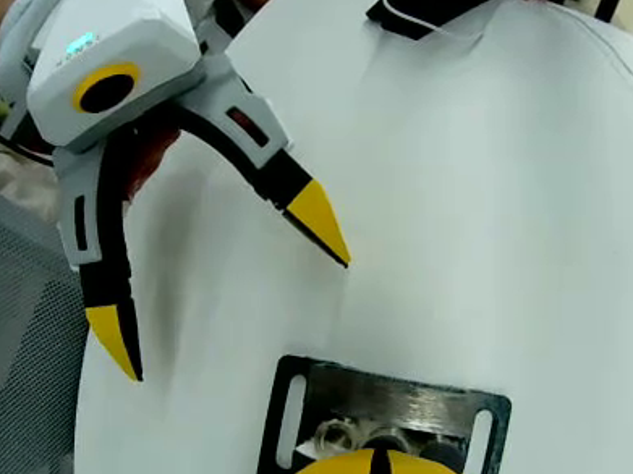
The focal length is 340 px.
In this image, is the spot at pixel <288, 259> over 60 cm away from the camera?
No.
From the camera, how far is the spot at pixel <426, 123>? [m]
Looks like 0.248 m.
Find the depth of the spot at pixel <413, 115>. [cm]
I'd estimate 25.3 cm.
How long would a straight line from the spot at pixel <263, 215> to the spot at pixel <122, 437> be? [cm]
20.0 cm or so.
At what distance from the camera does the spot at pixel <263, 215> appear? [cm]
Its depth is about 24.1 cm.
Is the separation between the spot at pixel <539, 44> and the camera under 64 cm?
Yes.
